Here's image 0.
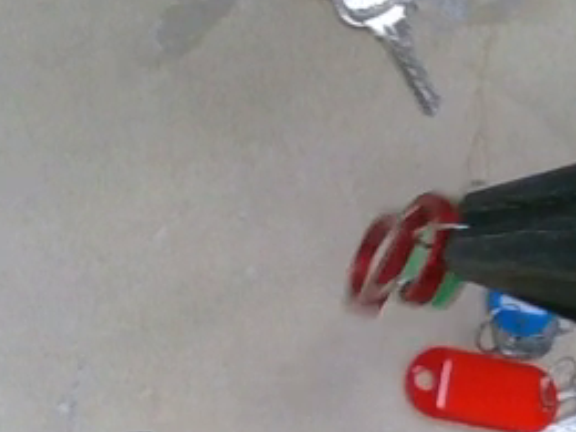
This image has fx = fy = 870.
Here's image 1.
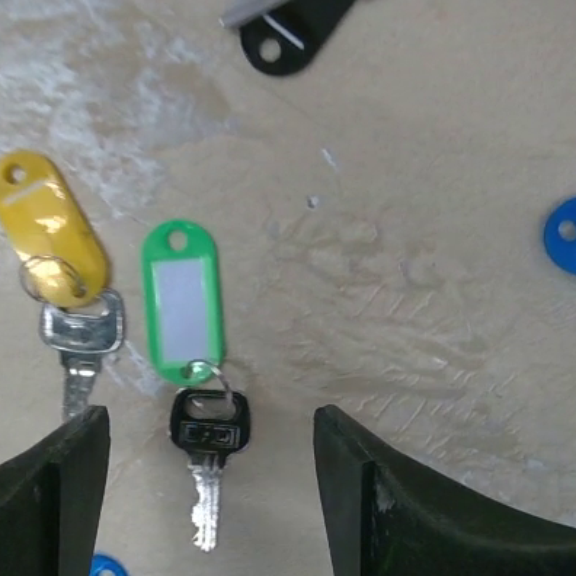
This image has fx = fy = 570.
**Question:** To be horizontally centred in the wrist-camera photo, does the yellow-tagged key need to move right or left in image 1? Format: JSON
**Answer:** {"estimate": "right"}

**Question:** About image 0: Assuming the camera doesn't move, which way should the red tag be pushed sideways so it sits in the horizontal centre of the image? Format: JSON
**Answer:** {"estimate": "left"}

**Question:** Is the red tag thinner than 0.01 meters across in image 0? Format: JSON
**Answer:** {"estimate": false}

